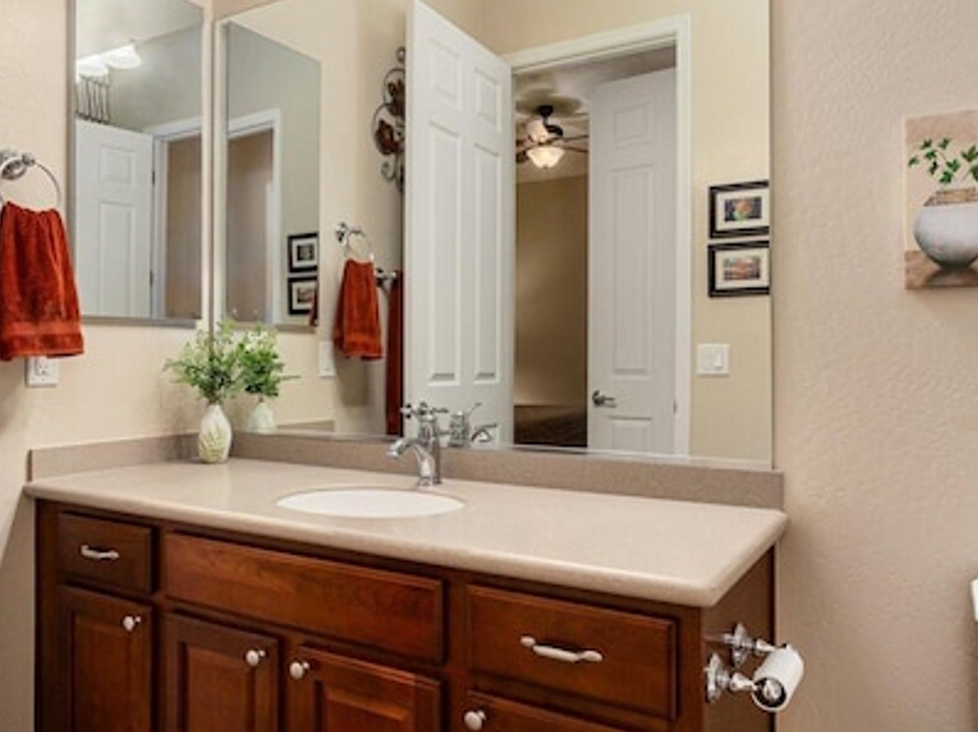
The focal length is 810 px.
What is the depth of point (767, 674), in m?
1.204
